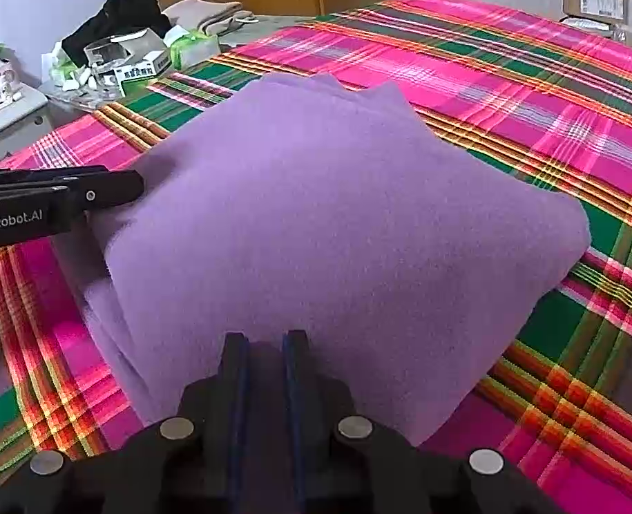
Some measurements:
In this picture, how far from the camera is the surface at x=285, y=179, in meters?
about 0.181m
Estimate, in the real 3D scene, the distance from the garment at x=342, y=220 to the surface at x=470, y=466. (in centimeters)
about 10.6cm
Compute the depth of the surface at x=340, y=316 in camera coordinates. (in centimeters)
about 13.8cm
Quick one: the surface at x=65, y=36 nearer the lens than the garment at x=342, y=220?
no
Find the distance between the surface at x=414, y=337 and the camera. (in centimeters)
about 13.5cm
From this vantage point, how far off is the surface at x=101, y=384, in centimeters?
about 15.8cm
